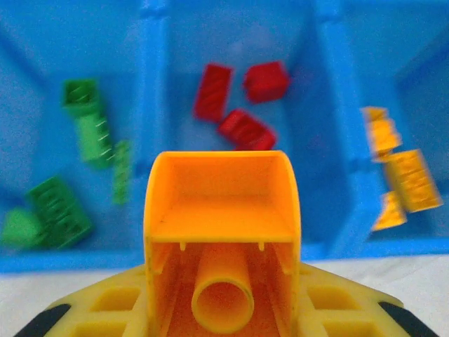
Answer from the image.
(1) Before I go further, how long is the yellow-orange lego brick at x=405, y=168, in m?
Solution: 0.064
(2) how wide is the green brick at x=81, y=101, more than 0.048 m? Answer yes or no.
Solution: No.
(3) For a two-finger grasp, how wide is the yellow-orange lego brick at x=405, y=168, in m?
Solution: 0.040
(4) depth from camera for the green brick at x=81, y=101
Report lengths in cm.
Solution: 27.8
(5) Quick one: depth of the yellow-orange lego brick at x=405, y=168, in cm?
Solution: 29.4
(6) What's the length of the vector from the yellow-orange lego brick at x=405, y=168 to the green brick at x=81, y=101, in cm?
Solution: 34.8
